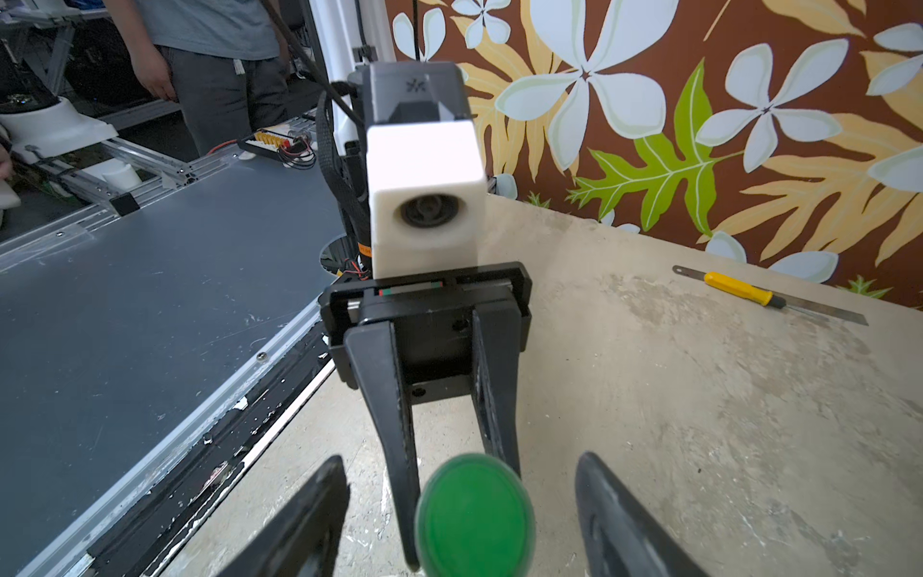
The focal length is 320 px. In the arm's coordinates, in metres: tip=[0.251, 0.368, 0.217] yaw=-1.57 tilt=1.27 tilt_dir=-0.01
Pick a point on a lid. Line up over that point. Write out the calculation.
Lid: pixel (474, 515)
Where the gripper would land: (461, 472)
Gap right in the picture ≈ 0.003 m
Gap up in the picture ≈ -0.010 m
Picture right, in the arm's axes = (cos(yaw), sin(yaw)) = (cos(-1.57), sin(-1.57)) = (0.001, -1.000)
Picture up, in the arm's axes = (-sin(yaw), cos(yaw)) = (1.000, 0.001)
Move = gap right · picture right + gap up · picture up = 0.003 · (0.001, -1.000) + (-0.010) · (1.000, 0.001) = (-0.010, -0.003) m
Goal = tip + move = (0.251, 0.368) + (-0.010, -0.003) = (0.241, 0.365) m
Distance to move = √((-0.010)² + (-0.003)²) = 0.010 m
Lined up before moving (within 0.02 m)? 0.010 < 0.02, so yes
